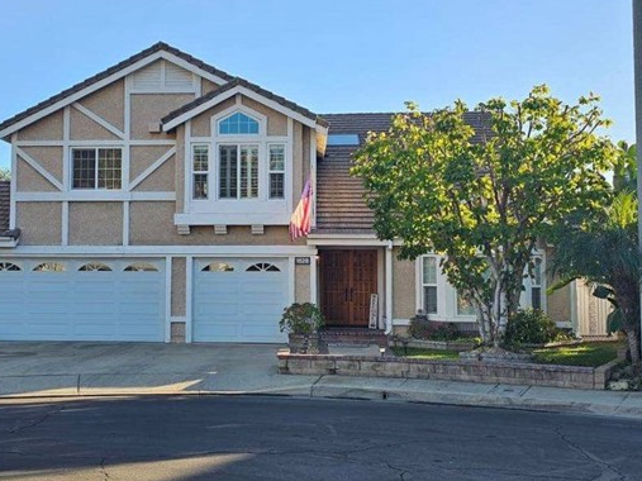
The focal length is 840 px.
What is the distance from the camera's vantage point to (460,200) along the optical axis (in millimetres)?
16124

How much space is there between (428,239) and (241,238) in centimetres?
674

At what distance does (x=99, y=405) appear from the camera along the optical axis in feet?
41.1

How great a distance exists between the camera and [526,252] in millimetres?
16351

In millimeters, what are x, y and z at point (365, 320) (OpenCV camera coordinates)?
(1158, 2158, 23096)

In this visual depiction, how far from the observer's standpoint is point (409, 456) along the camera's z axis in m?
9.31

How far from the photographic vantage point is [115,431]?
10327 millimetres

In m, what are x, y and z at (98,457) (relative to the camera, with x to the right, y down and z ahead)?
(-2.36, 2.30, 8.81)

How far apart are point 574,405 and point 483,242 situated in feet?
12.5

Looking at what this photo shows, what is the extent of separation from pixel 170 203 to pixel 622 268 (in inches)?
464

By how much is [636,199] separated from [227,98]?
10382mm

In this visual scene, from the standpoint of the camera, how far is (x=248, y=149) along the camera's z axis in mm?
21936

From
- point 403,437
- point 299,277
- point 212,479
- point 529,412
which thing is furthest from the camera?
point 299,277

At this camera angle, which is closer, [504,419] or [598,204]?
[504,419]

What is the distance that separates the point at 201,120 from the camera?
21.8 metres

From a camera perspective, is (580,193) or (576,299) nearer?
(580,193)

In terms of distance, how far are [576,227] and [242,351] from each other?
323 inches

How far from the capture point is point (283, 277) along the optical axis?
21836mm

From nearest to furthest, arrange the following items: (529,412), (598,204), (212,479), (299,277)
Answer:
(212,479), (529,412), (598,204), (299,277)

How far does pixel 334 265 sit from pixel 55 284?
25.0 feet

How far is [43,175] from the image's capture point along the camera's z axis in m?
22.4

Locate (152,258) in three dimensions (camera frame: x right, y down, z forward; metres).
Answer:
(-4.48, 0.49, 22.09)

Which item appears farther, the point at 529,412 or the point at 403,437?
the point at 529,412
